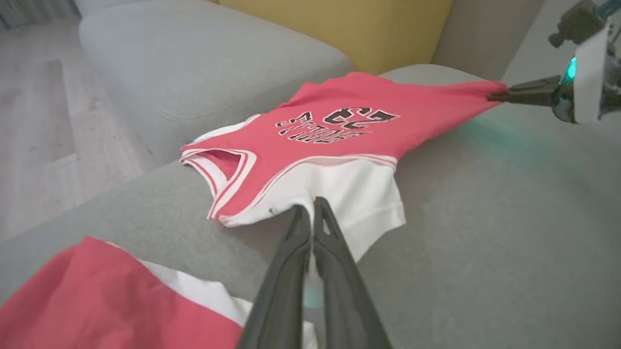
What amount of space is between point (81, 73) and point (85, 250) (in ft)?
5.69

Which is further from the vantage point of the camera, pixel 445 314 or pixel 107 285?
pixel 445 314

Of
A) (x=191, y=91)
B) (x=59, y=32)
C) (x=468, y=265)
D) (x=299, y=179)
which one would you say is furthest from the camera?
(x=59, y=32)

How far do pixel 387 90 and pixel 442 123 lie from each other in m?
0.14

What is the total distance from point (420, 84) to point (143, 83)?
61.3 cm

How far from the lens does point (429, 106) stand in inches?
13.37

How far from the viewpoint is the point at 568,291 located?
0.22m

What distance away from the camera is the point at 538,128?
39.2cm

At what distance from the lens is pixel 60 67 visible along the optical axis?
134.0cm

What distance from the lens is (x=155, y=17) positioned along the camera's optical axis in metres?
0.78

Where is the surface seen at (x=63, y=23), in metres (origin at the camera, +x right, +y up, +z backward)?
(-2.212, 1.454, -1.953)

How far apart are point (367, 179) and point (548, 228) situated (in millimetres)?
256

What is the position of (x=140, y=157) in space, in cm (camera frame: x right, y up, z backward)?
(-61.6, 9.9, -84.5)

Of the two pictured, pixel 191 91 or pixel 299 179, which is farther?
pixel 191 91

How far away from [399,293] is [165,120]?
20.10 inches

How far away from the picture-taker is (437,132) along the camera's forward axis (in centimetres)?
27.2

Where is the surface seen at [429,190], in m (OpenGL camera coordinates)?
(0.140, -0.007, -0.278)

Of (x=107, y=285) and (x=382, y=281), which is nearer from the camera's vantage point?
(x=107, y=285)

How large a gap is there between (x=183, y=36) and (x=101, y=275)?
0.73 metres

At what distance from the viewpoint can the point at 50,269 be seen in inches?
6.62

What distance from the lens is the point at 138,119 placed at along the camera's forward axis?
56.6cm

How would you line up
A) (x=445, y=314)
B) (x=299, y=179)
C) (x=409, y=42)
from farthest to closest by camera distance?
(x=409, y=42) > (x=445, y=314) > (x=299, y=179)

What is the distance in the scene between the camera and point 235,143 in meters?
0.31
